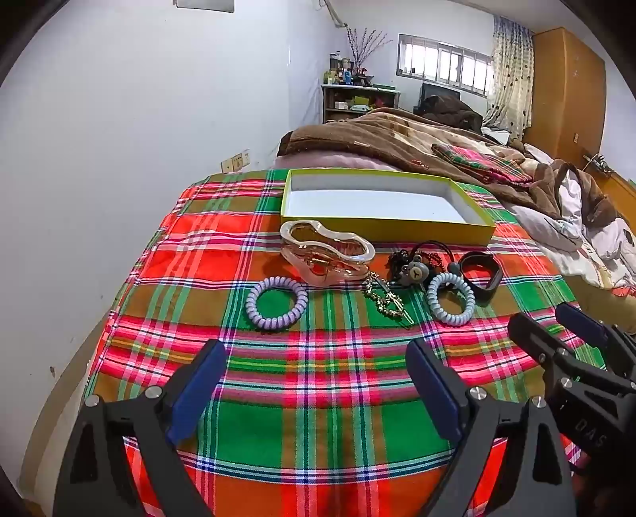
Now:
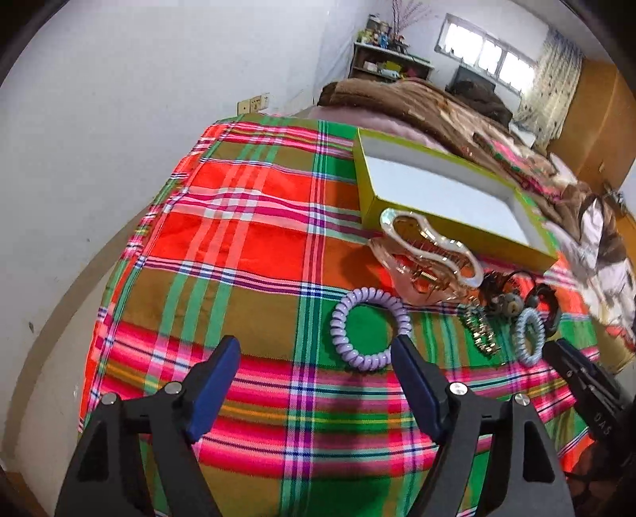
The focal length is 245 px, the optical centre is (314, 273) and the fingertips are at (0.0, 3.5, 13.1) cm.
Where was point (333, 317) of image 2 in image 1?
[247, 296]
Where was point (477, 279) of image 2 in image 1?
[368, 255]
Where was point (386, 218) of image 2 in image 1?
[284, 228]
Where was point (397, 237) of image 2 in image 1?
[290, 238]
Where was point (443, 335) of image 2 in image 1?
[344, 305]
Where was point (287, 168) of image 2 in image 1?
[236, 212]
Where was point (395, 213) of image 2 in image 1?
[292, 223]
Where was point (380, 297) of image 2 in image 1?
[283, 282]
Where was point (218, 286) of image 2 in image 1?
[182, 288]
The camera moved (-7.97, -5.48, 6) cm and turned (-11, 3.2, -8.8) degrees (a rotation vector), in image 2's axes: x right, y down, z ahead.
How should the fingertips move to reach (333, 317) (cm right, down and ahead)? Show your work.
Match in image 1: (247, 296)
Lens distortion: small
Corrected for the turn = (247, 296) rotated by (11, -3.2, 8.8) degrees = (233, 237)
Parallax in x = 233 - 333 = -100 px
Pixels from centre = 233 - 314 = -81 px
Depth = (focal length * move right - pixels from centre * move ahead) / parallax = (245 * (-7.97) - (-81) * 6) / (-100) = (-1952.65 - (-486)) / (-100) = -1466.65 / (-100) = 14.7 cm
Right of the camera = (x - centre x) * depth / focal length = (333 - 314) * 14.7 / 245 = 1.1 cm
Down from the camera = (y - centre y) * depth / focal length = (317 - 273) * 14.7 / 245 = 2.6 cm
Offset = (right, down, depth) - fingertips = (1.1, 2.6, 14.7) - (0.0, 3.5, 13.1) = (1.1, -0.9, 1.6) cm
Is that point where the fingertips would close? no
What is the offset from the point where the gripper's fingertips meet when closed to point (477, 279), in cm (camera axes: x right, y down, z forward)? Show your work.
Match in image 1: (368, 255)
Lens distortion: too large to triangulate
Depth ≈ 15.1 cm
Right of the camera ≈ 12.0 cm
Down from the camera ≈ 0.4 cm
Offset = (right, down, depth) - fingertips = (12.0, 0.4, 15.1) - (0.0, 3.5, 13.1) = (12.0, -3.1, 2.0) cm
Is that point where the fingertips would close? no
